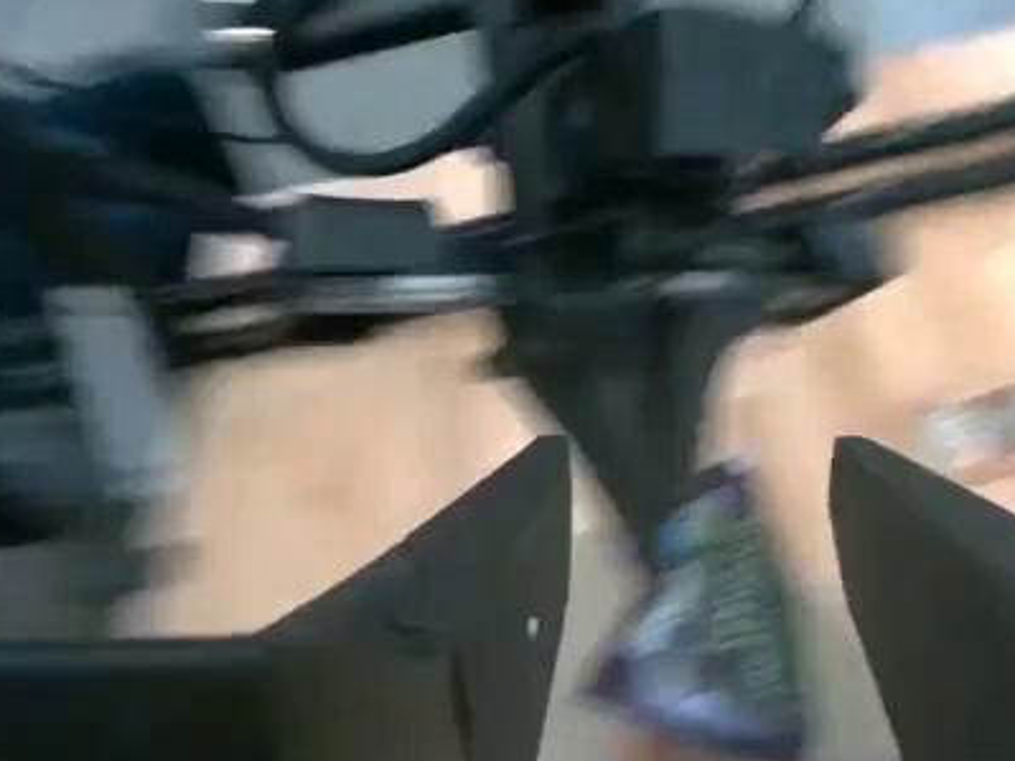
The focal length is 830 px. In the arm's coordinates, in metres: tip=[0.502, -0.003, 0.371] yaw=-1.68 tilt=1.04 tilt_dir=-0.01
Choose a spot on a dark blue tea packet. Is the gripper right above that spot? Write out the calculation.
Dark blue tea packet: pixel (698, 673)
Spot straight below the gripper: (747, 659)
Offset right in the picture ≈ -0.011 m
Offset up in the picture ≈ 0.001 m
Picture right, in the arm's axes = (cos(yaw), sin(yaw)) = (cos(-1.68), sin(-1.68)) = (-0.109, -0.994)
Picture up, in the arm's axes = (-sin(yaw), cos(yaw)) = (0.994, -0.109)
Move = offset right · picture right + offset up · picture up = -0.011 · (-0.109, -0.994) + 0.001 · (0.994, -0.109) = (0.002, 0.011) m
New position = tip + move = (0.502, -0.003) + (0.002, 0.011) = (0.504, 0.008) m
Distance to move = √(0.002² + 0.011²) = 0.011 m
Lined up (within 0.02 m)? 0.011 < 0.02, so yes
